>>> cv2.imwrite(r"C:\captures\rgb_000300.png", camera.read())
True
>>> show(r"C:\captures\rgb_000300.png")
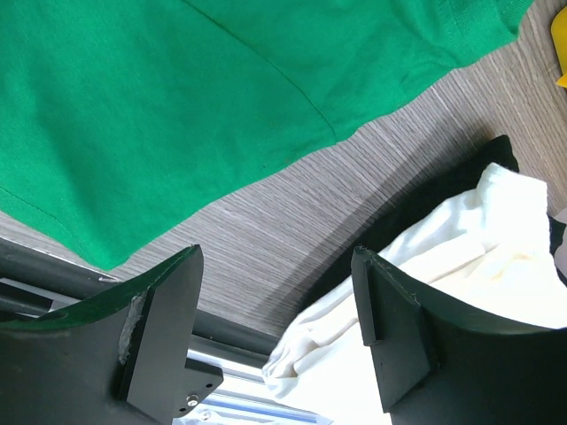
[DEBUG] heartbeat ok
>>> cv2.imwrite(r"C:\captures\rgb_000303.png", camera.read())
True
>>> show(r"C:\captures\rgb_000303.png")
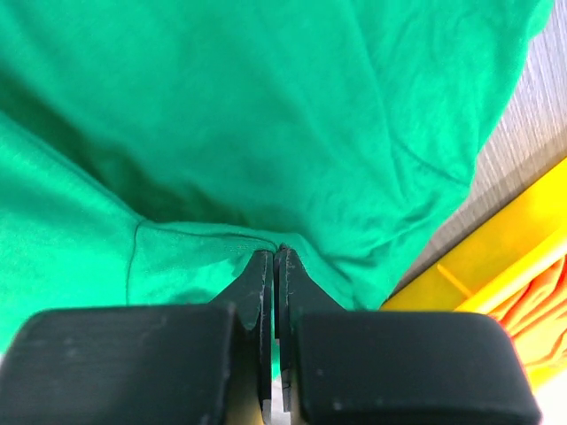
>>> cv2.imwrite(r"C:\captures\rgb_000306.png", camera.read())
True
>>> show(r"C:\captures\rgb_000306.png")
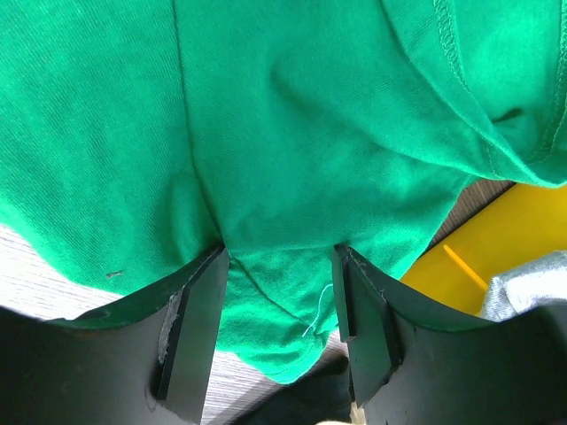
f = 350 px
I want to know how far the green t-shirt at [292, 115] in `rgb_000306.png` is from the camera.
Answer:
Roughly 123 mm.
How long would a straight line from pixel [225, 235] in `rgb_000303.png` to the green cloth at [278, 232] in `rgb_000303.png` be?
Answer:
Roughly 43 mm.
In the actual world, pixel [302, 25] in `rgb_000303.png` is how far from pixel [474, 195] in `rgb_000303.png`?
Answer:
Roughly 198 mm.
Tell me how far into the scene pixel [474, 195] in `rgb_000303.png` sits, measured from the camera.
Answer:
Roughly 276 mm.
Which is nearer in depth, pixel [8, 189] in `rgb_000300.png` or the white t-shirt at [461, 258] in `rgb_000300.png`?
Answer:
Pixel [8, 189] in `rgb_000300.png`.
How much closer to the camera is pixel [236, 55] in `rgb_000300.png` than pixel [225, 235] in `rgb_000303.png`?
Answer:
27 mm.
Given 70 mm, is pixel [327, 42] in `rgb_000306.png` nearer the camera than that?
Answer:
No.
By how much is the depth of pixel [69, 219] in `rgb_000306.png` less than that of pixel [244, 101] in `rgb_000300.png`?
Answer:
63 mm.
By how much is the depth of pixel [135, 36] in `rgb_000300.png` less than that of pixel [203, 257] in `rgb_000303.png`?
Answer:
33 mm.
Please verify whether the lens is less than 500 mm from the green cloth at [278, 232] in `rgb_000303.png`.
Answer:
Yes.
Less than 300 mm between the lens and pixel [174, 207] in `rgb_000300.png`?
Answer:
Yes.
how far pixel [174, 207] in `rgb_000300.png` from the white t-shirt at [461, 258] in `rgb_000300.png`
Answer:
Roughly 169 mm.
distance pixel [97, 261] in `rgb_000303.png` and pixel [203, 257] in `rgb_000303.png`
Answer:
Roughly 52 mm.
